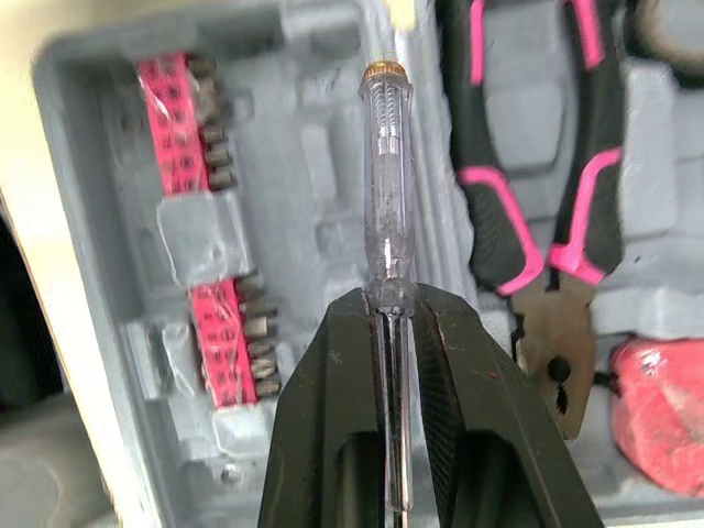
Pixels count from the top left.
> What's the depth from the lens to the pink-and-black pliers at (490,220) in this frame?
~141 mm
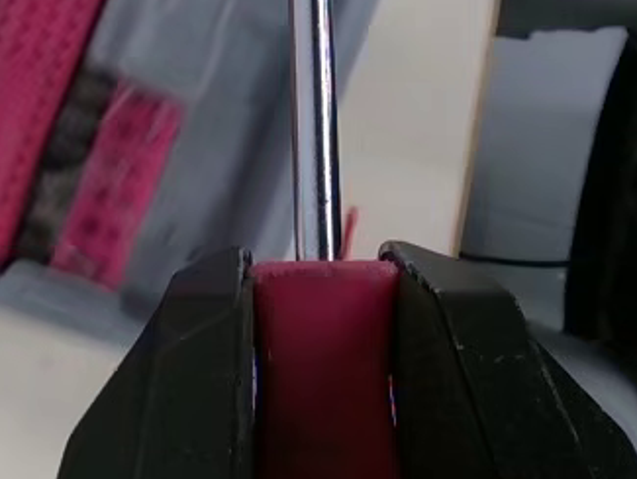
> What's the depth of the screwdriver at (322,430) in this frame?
~81 mm
